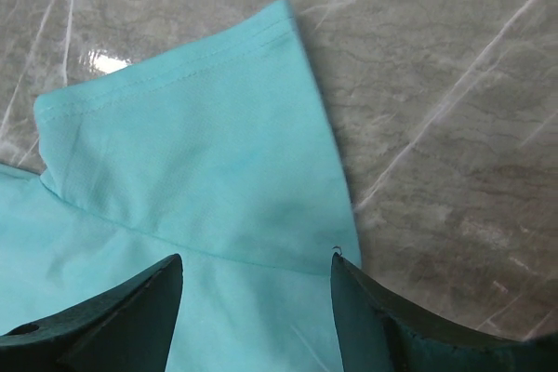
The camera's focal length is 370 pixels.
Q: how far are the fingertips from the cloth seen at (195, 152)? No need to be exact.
roughly 8 centimetres
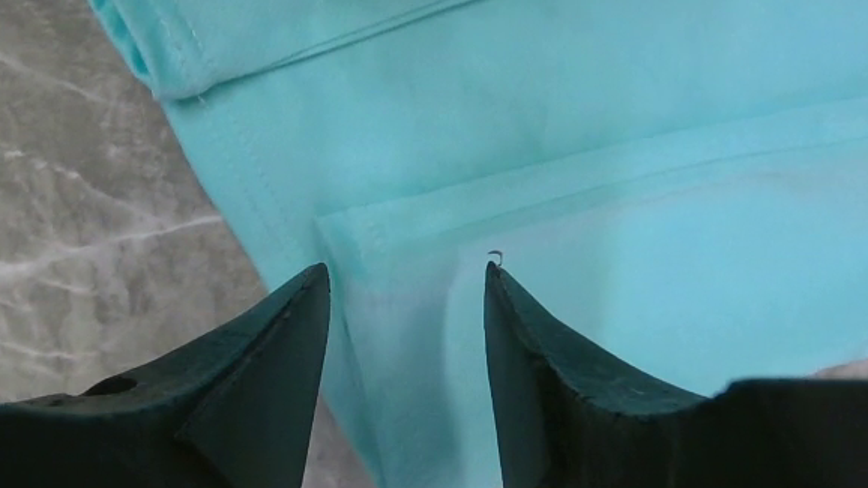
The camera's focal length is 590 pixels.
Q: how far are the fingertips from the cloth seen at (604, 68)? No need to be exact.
roughly 9 centimetres
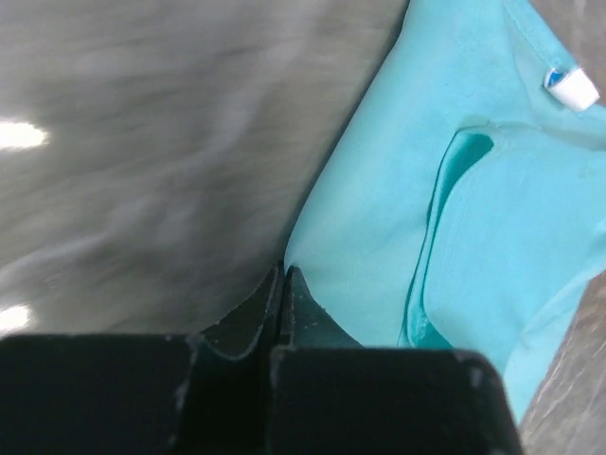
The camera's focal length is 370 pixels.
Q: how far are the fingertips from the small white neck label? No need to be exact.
roughly 19 centimetres
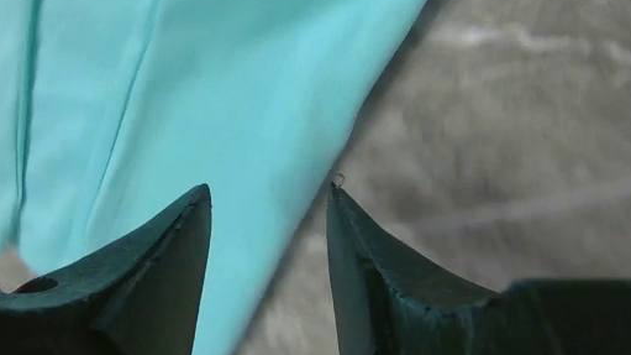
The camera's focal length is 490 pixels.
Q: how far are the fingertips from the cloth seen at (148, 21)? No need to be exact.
roughly 10 centimetres
